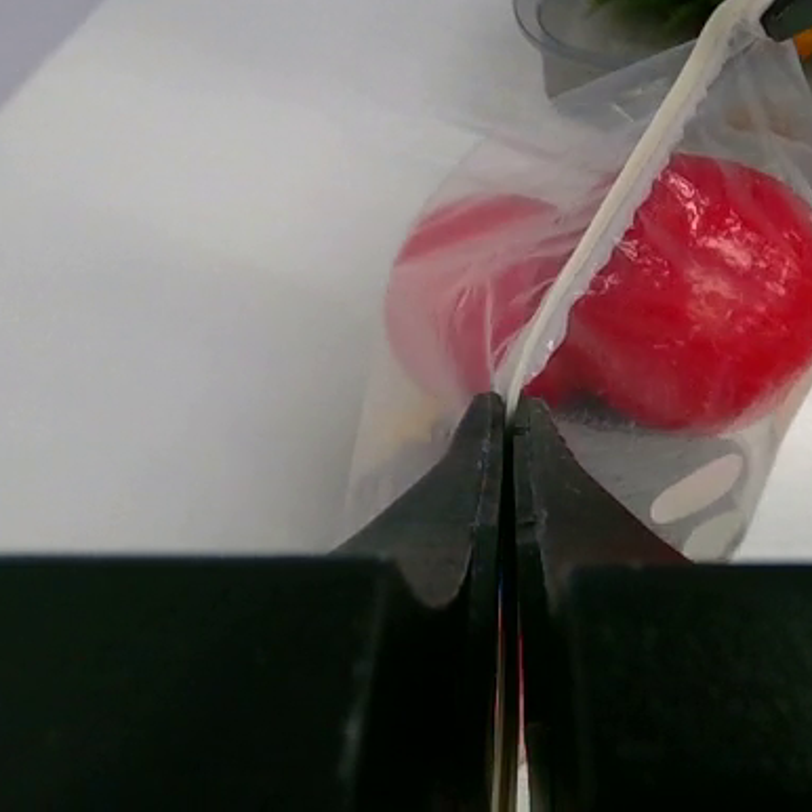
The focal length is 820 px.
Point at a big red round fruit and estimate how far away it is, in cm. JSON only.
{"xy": [707, 312], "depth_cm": 20.6}
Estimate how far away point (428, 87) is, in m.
0.54
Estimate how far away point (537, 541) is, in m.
0.08
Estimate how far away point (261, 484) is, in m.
0.42
